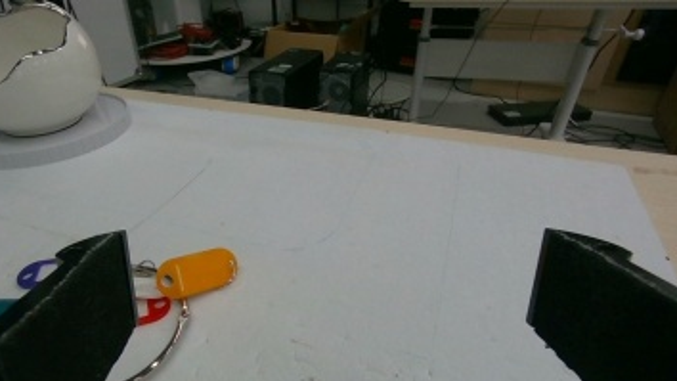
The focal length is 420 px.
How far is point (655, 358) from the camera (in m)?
0.063
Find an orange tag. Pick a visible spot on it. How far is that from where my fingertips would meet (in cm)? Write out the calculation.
Where the fingertips would meet: pixel (319, 253), depth ≈ 11.2 cm
Orange tag: pixel (196, 272), depth ≈ 22.5 cm
Ahead = object depth - fingertip depth = 22.5 - 11.2 = 11.3 cm
Right of the fingertips ≈ -5.8 cm
Down from the fingertips ≈ 1.7 cm
Straight-line distance = sqrt(ahead^2 + right^2 + down^2) = sqrt(11.3^2 + (-5.8)^2 + 1.7^2) = 12.8 cm
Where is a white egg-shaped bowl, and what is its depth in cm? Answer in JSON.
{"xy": [18, 71], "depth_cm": 33.6}
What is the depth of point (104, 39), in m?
2.220
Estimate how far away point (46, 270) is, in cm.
25.0
